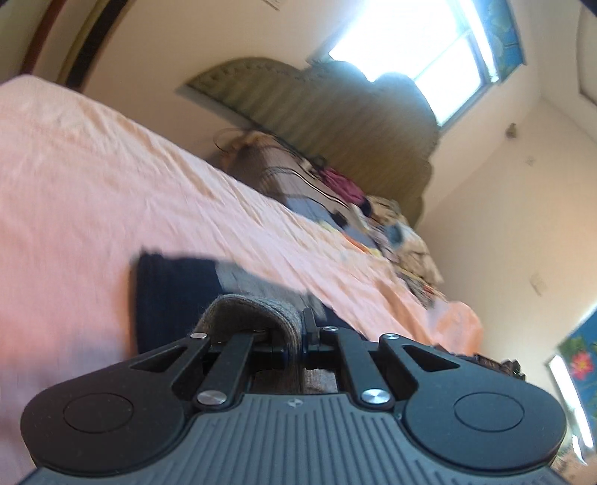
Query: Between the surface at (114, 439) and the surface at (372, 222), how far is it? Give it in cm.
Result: 162.2 cm.
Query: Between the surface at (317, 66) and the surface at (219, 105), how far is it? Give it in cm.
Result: 47.4 cm.
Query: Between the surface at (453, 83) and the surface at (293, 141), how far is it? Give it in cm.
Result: 119.0 cm.
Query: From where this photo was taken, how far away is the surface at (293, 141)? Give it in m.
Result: 1.329 m.
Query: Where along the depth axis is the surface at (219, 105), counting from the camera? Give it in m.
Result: 1.079 m.
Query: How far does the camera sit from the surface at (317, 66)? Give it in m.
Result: 1.065 m.
